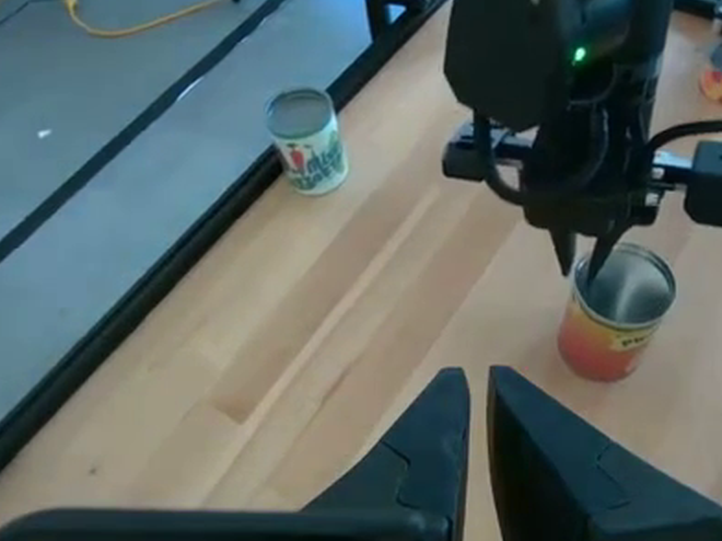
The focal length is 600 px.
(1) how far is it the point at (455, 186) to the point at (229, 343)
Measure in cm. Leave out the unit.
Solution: 26.1
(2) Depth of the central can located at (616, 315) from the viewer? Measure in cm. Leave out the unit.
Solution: 38.4
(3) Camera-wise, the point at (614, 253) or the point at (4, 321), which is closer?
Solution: point at (614, 253)
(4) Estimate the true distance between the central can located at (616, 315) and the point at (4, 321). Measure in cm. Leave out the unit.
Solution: 174.1
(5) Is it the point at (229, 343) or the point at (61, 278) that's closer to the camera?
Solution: point at (229, 343)
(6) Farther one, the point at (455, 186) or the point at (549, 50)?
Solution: point at (455, 186)
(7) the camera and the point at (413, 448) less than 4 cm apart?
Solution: Nope.
